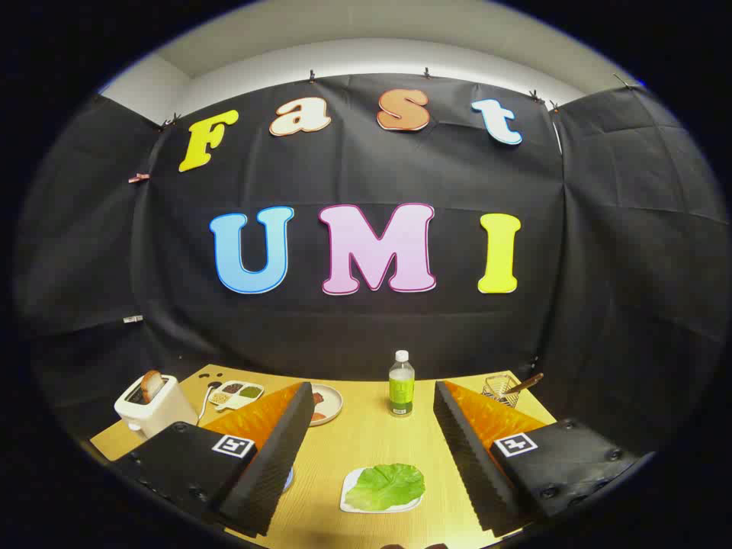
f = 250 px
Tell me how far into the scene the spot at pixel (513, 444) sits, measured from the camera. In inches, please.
2.1
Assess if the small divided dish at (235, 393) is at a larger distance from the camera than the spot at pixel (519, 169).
Nope
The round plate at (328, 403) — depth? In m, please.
0.602
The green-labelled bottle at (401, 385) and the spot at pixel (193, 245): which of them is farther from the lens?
spot at pixel (193, 245)
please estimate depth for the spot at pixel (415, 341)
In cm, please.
78.4
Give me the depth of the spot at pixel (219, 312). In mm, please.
821
